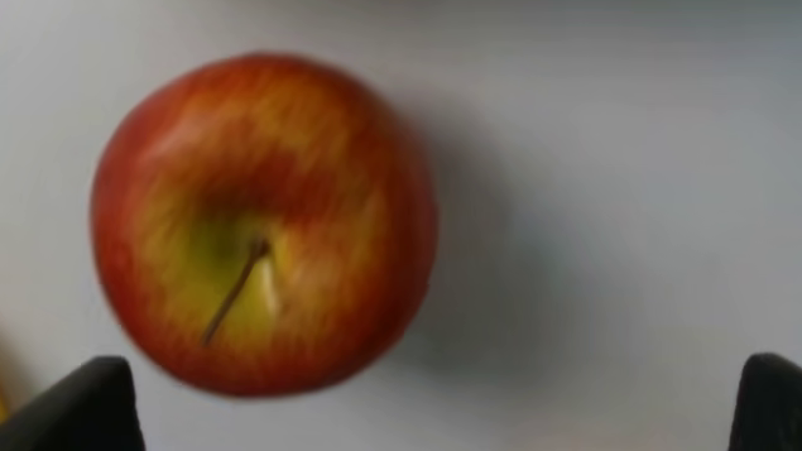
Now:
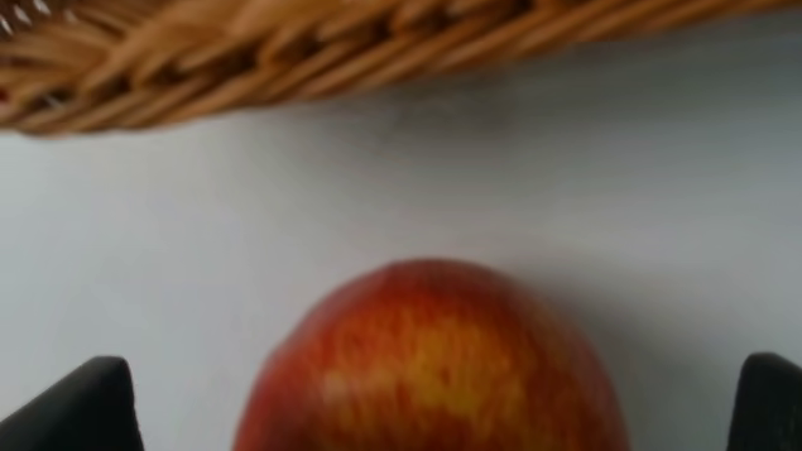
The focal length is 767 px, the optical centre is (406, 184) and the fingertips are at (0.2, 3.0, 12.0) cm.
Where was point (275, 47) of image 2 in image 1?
out of view
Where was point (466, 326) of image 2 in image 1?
[311, 86]
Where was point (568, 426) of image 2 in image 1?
[379, 173]
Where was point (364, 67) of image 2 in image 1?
out of view
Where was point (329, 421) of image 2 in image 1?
[180, 141]
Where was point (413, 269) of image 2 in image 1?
[280, 50]
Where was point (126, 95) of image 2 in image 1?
out of view
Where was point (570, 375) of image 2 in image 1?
[390, 142]
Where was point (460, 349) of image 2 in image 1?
[302, 100]
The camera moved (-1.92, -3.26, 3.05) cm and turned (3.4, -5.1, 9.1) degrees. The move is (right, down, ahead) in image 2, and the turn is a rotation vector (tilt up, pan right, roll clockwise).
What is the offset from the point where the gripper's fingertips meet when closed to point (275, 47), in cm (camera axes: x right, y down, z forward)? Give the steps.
Match in image 1: out of view, so can't triangulate
Depth ≈ 13.1 cm
Right of the camera = (x - centre x) × depth / focal length = (275 - 406) × 13.1 / 767 = -2.2 cm
Down from the camera = (y - centre y) × depth / focal length = (47 - 184) × 13.1 / 767 = -2.3 cm
From the fingertips = (right, down, depth) - fingertips = (-2.2, -2.3, 13.1) - (0.2, 3.0, 12.0) = (-2.4, -5.3, 1.1) cm
Is that point where the fingertips would close? no
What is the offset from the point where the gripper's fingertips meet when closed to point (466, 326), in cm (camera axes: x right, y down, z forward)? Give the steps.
Match in image 1: (311, 86)
Lens distortion: small
Without the rotation = (311, 86) rotated by (-3.4, 5.1, -9.1) degrees = (369, 143)
Shift in y = 143 - 326 = -183 px
Pixels from centre = 143 - 184 = -41 px
Depth = (focal length × move down - pixels from centre × move ahead) / shift = (767 × (-3.26) - (-41) × 3.05) / (-183) = (-2500.42 - (-125.05)) / (-183) = -2375.37 / (-183) = 13.0 cm
Right of the camera = (x - centre x) × depth / focal length = (466 - 406) × 13.0 / 767 = 1.0 cm
Down from the camera = (y - centre y) × depth / focal length = (326 - 184) × 13.0 / 767 = 2.4 cm
From the fingertips = (right, down, depth) - fingertips = (1.0, 2.4, 13.0) - (0.2, 3.0, 12.0) = (0.8, -0.6, 1.0) cm
Is that point where the fingertips would close? maybe
